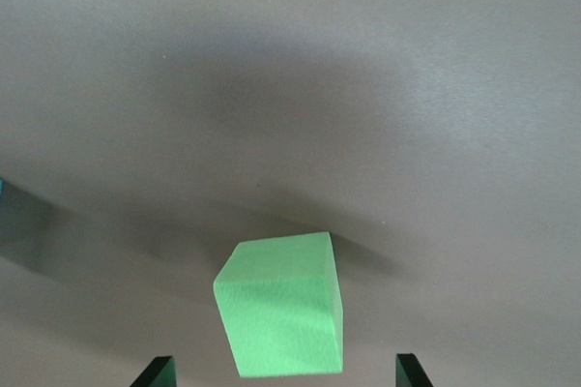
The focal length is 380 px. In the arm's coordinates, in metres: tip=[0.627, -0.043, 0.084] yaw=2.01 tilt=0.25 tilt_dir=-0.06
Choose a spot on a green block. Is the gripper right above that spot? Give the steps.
Green block: at (275, 286)
Going straight down, the gripper lands at: (296, 320)
Error right in the image ~ -0.011 m
Error up in the image ~ 0.019 m
Image right, in the arm's axes = (cos(yaw), sin(yaw)) = (cos(2.01), sin(2.01)) = (-0.425, 0.905)
Image up, in the arm's axes = (-sin(yaw), cos(yaw)) = (-0.905, -0.425)
Move = error right * image right + error up * image up = -0.011 * (-0.425, 0.905) + 0.019 * (-0.905, -0.425) = (-0.013, -0.018) m
Goal = tip + move = (0.627, -0.043) + (-0.013, -0.018) = (0.614, -0.061) m
Length of the move = sqrt((-0.013)**2 + (-0.018)**2) = 0.022 m
Lined up (within 0.02 m)? 0.022 >= 0.02, so no
